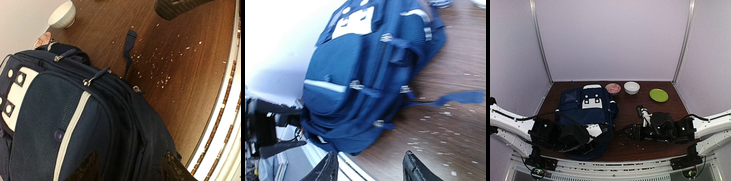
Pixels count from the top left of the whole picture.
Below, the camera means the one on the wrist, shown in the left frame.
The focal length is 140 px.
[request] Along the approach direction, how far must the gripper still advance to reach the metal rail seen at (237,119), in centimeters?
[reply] Estimated 9.2 centimeters.
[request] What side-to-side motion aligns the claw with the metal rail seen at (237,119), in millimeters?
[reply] Roughly 194 millimeters to the right for the metal rail seen at (237,119).
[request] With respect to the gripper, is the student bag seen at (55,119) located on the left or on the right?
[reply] Left for the student bag seen at (55,119).
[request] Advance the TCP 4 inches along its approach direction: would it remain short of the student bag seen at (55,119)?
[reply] No
